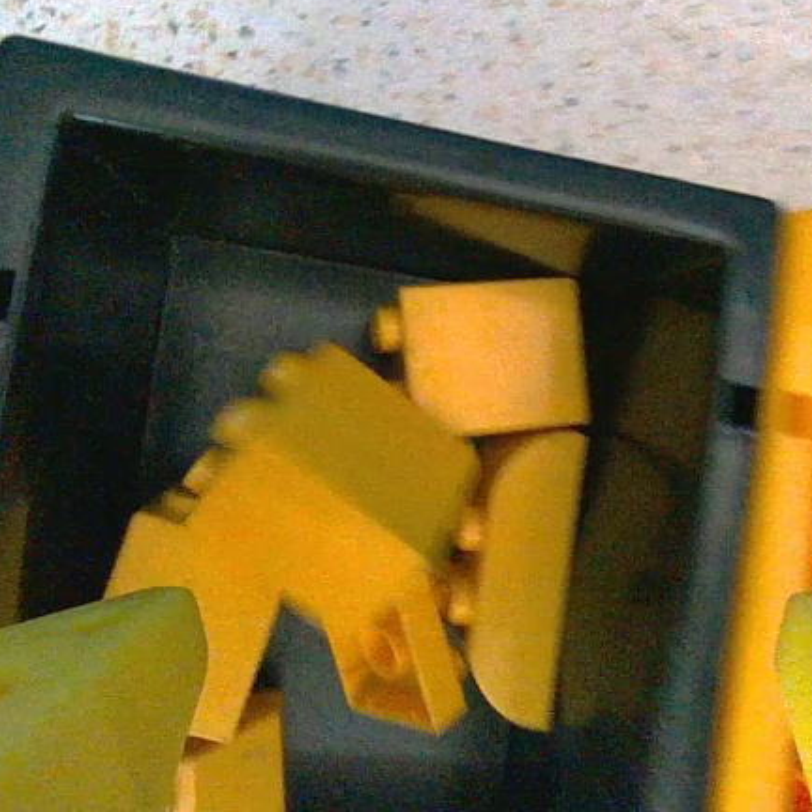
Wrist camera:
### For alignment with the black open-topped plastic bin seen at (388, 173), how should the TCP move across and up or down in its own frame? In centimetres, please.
1.5 centimetres to the left, 4.8 centimetres up.

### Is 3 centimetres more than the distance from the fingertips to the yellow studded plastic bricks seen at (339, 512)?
No.

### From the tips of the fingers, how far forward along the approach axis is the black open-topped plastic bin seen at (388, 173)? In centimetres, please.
4.0 centimetres.

